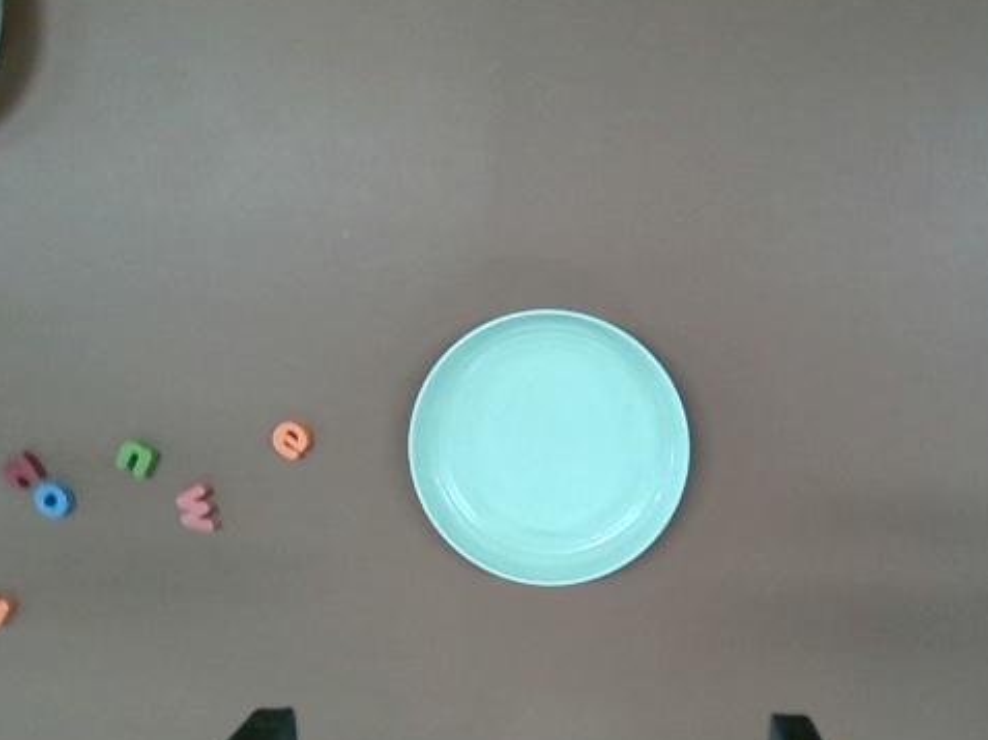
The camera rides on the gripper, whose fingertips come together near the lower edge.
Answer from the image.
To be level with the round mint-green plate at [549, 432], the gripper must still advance 425 mm.
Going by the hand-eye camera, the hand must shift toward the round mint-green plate up.
